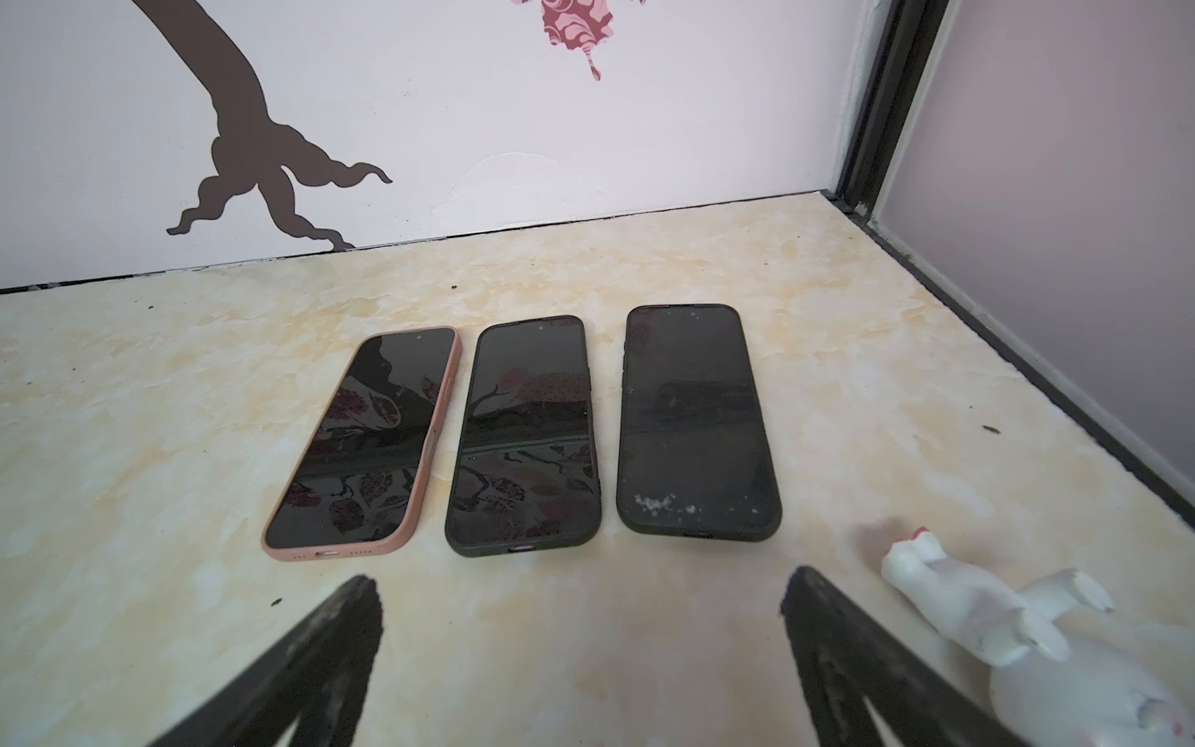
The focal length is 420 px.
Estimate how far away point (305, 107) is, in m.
0.399
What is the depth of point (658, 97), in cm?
40.1
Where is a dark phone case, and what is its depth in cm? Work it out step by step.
Position in the image: (696, 419)
Opposite edges: (621, 416), (763, 424)
Apparent size = √((763 − 621)² + (424 − 416)²) = 142 px
Real size ≈ 7.4 cm
Depth = focal length × real size ÷ apparent size = 420 × 7.4 ÷ 142 = 21.9 cm
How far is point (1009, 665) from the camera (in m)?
0.131
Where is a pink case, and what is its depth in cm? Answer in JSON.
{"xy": [426, 464], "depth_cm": 22.3}
